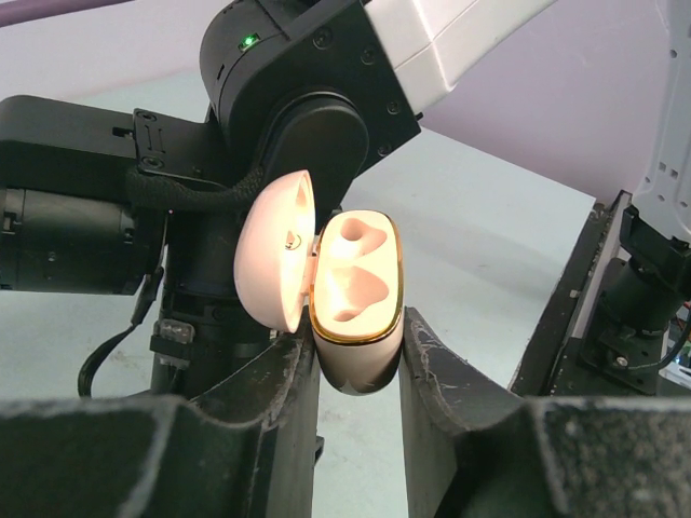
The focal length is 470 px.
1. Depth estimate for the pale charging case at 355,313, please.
I'd say 10.9 centimeters.
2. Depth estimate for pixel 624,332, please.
I'd say 43.6 centimeters.
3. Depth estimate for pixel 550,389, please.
I'd say 39.4 centimeters.
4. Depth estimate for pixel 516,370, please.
I'd say 41.0 centimeters.
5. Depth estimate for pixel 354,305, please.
I'd say 11.1 centimeters.
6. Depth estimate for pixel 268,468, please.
I'd say 5.9 centimeters.
